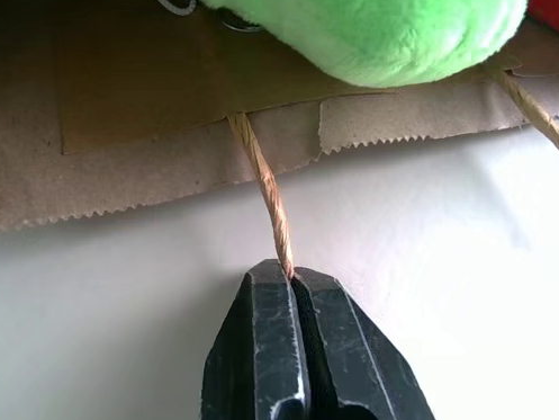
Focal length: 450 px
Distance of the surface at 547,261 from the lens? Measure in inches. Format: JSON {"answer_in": 4.9}
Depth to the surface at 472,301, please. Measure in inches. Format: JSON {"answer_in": 4.6}
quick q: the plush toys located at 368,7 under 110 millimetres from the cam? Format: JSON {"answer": true}
